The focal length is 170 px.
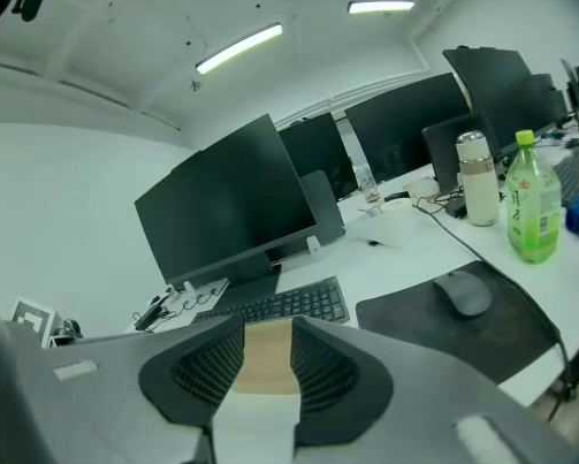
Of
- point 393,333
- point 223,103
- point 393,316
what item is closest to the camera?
point 393,333

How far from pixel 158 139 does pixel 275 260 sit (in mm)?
2984

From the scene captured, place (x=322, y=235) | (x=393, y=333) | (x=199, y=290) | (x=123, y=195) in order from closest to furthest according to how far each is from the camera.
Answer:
(x=393, y=333) → (x=322, y=235) → (x=199, y=290) → (x=123, y=195)

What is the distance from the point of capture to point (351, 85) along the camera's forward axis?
7.521 ft

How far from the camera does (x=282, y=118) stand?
100.05 inches

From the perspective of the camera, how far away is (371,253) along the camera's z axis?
431 mm

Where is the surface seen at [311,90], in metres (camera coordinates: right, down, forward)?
(0.406, -2.346, 2.435)

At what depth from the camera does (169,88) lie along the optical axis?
6.106 ft

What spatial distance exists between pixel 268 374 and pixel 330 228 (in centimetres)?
44.7

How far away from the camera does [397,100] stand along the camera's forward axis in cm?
57.4

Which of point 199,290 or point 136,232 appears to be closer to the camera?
point 199,290

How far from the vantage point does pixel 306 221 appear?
1.335ft

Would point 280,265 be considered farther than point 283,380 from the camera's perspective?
Yes

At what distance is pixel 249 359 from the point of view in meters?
0.259

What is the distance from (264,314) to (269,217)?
0.224 m

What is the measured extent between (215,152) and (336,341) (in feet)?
1.520

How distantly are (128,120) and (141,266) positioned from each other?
2.135m

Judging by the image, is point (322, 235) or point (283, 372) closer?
point (283, 372)

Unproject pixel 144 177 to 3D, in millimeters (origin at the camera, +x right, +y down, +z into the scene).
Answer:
(-1812, -697, 1715)

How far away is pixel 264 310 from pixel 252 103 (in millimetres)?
3324

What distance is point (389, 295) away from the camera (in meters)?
0.277

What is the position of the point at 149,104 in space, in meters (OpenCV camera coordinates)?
(-2.153, -2.044, 1.856)

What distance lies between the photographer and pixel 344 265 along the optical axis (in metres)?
0.434
